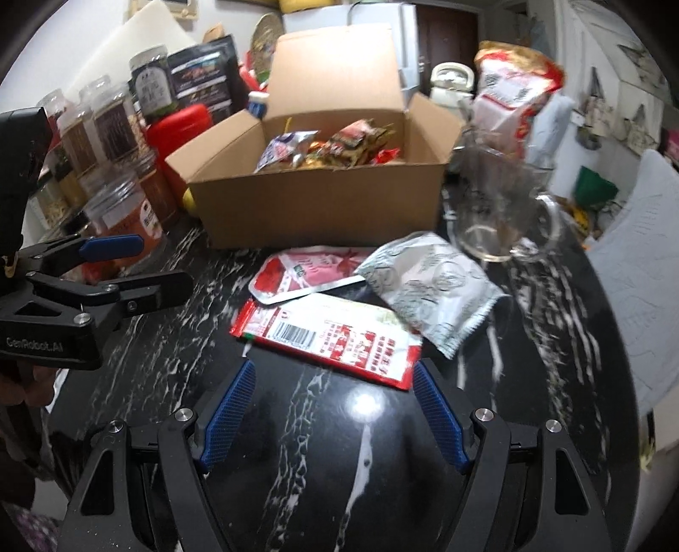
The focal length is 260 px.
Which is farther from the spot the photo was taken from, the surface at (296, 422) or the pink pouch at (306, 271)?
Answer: pink pouch at (306, 271)
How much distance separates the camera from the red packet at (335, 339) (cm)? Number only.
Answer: 17.6
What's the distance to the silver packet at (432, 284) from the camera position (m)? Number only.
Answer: 0.168
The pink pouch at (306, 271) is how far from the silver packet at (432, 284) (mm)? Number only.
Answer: 99
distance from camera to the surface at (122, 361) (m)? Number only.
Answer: 0.183
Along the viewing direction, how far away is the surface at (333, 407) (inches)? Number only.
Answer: 6.0
